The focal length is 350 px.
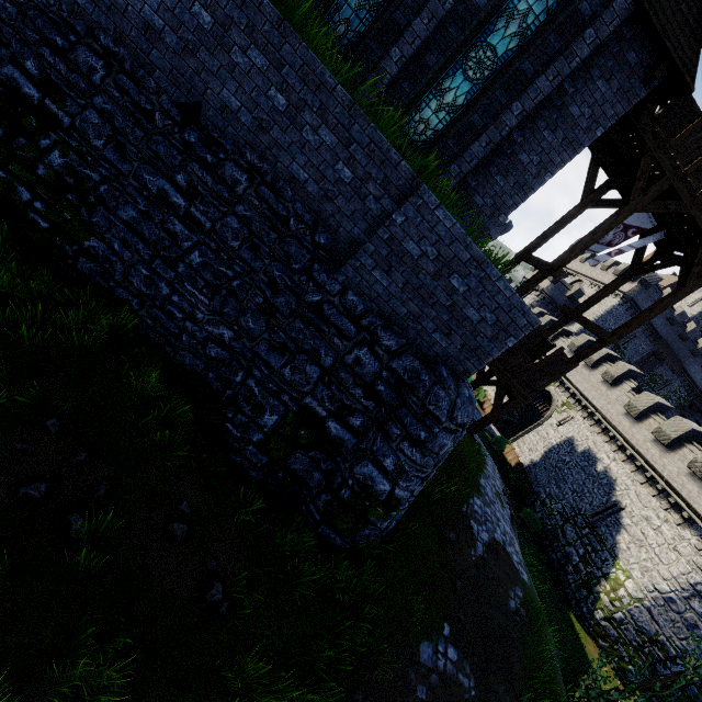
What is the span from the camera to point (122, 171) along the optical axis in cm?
605

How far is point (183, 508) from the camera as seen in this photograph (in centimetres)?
600

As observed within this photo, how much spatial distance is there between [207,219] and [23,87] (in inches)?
132

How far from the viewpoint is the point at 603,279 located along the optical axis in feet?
159

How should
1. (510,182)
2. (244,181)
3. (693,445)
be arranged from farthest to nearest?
(693,445) > (510,182) > (244,181)

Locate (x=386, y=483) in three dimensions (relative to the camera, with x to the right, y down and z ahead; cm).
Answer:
(75, 278, 737)

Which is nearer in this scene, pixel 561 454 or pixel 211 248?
pixel 211 248

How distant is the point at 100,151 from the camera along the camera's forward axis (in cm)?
598

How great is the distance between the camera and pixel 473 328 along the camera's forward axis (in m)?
6.88

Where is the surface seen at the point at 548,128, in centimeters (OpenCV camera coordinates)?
(524, -587, 928)

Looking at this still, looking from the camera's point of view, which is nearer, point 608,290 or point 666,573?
point 608,290

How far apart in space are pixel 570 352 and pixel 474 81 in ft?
104

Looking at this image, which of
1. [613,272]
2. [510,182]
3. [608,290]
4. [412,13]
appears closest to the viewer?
[412,13]

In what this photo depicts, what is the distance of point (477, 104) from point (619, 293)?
153 feet

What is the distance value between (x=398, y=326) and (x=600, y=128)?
8.01 m

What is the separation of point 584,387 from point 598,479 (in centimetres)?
858

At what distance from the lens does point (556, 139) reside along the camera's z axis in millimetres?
9359

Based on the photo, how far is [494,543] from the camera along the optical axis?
36.1ft

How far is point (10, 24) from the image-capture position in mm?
5457

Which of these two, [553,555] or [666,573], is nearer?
[666,573]

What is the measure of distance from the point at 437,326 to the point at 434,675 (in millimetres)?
7358

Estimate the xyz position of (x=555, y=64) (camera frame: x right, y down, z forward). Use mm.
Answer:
(4886, -6850, 8383)

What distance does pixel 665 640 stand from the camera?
17797 millimetres
